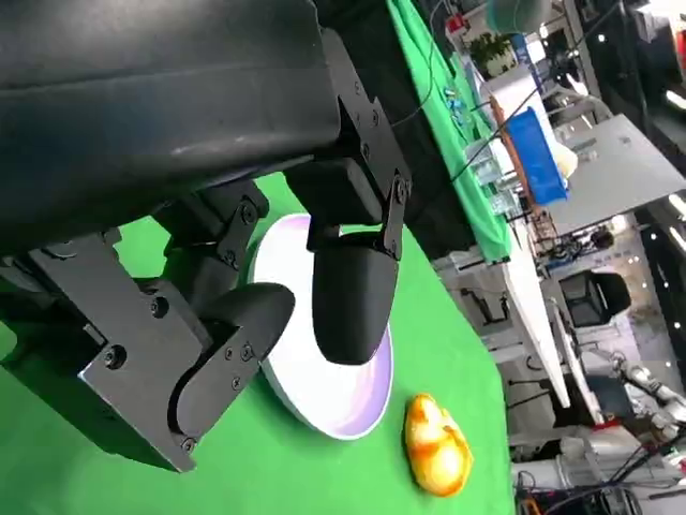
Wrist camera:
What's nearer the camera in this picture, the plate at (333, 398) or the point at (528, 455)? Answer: The plate at (333, 398)
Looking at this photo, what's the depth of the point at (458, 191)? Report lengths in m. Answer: ~0.966 m
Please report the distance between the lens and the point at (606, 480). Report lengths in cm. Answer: ~209.1 cm
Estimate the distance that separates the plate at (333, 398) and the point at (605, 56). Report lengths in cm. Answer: ~563.4 cm
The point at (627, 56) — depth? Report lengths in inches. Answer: ~179.1 in
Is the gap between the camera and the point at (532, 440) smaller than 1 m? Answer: No
